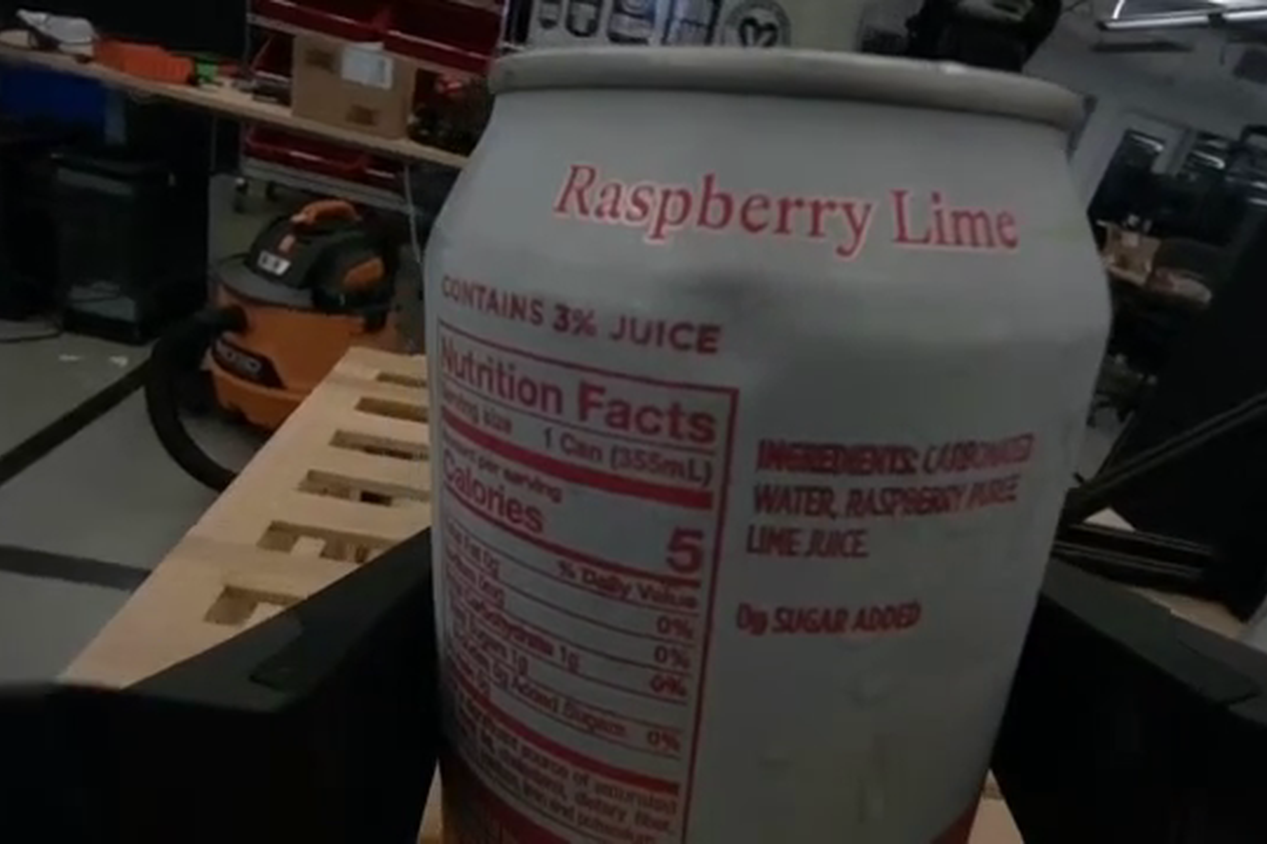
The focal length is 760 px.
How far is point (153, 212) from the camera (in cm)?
224.3
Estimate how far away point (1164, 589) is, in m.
0.700
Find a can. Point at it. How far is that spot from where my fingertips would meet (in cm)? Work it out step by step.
Where the fingertips would meet: pixel (720, 562), depth ≈ 11.0 cm
Can: pixel (768, 294), depth ≈ 5.4 cm
Forward = object depth - fingertip depth = 5.4 - 11.0 = -5.6 cm
Right of the fingertips ≈ -0.2 cm
Down from the fingertips ≈ -2.9 cm
Distance = √(forward² + right² + down²) = √((-5.6)² + (-0.2)² + (-2.9)²) = 6.3 cm
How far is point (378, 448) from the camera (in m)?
0.245
